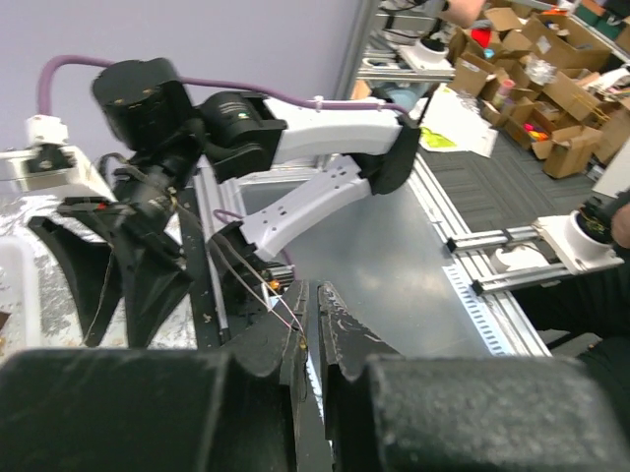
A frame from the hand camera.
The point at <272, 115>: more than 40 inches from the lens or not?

no

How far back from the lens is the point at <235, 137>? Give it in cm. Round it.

36 centimeters

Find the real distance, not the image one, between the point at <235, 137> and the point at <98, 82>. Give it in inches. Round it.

5 inches

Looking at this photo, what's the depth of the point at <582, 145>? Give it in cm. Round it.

246 centimeters

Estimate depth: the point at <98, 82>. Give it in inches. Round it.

12 inches

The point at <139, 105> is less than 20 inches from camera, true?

yes

